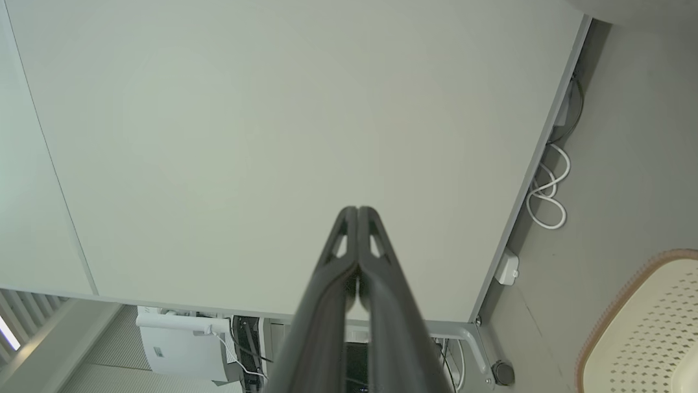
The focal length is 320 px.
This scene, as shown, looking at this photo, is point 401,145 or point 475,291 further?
point 475,291

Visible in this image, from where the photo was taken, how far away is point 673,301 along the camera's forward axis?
361mm

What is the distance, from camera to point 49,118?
2.317ft

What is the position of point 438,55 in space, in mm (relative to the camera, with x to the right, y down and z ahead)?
(179, -284, 632)

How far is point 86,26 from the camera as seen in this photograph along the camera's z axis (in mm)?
617

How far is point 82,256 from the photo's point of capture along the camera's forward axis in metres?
0.899

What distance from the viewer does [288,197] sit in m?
0.795

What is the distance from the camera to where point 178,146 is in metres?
0.736

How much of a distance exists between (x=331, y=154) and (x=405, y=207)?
232mm

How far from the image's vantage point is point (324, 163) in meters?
0.750

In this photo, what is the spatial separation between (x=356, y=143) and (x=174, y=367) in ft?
3.798

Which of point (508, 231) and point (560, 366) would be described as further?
point (508, 231)

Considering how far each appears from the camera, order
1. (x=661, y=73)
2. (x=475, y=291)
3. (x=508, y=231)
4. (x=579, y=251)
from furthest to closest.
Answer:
(x=475, y=291)
(x=508, y=231)
(x=579, y=251)
(x=661, y=73)

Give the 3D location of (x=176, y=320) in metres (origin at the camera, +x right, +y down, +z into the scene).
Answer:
(-0.601, 0.432, 1.105)

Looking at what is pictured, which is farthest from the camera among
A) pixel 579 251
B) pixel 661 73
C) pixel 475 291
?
pixel 475 291

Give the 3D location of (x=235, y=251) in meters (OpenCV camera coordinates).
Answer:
(-0.312, 0.152, 0.879)

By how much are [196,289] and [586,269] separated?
1.010 m

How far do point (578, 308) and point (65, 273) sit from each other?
136.2 centimetres

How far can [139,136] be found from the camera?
2.380 feet

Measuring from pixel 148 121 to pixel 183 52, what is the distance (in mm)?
179

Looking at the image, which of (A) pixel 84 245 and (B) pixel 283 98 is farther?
(A) pixel 84 245

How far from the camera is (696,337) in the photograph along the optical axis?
0.380 meters

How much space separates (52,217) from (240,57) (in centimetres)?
68.7
